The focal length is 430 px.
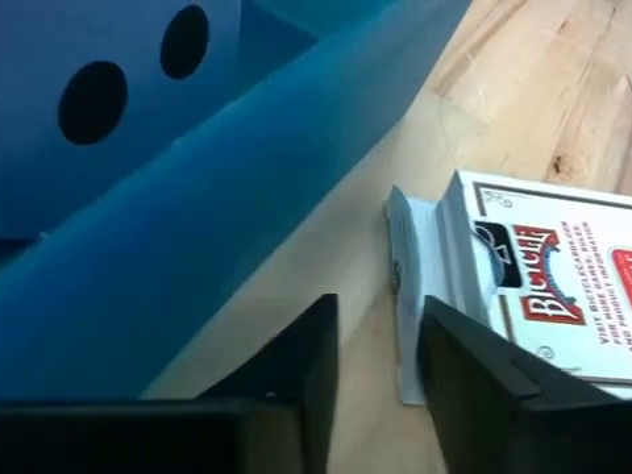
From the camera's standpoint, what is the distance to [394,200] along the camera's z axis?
0.128 metres

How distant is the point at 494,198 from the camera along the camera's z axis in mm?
115

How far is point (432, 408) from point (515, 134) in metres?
0.123

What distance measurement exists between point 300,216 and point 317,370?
0.057 meters

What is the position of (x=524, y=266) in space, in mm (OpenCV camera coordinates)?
(53, 8, 105)

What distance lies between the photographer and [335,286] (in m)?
0.116

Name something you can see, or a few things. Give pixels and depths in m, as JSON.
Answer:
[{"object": "blue card box", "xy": [578, 296], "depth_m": 0.102}]

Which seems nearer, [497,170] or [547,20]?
[497,170]

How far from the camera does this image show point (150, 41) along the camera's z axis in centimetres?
8.3

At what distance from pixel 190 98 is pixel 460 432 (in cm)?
9.5

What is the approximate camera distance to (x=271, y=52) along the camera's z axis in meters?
0.163

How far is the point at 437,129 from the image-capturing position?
16.0cm

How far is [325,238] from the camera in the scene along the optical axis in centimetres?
12.4

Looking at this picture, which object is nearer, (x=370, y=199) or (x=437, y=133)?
(x=370, y=199)

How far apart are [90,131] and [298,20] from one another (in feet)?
0.387

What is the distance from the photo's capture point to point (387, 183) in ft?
0.460

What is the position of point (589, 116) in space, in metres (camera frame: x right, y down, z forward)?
(0.122, -0.054, 0.182)

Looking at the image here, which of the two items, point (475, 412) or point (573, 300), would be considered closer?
point (475, 412)
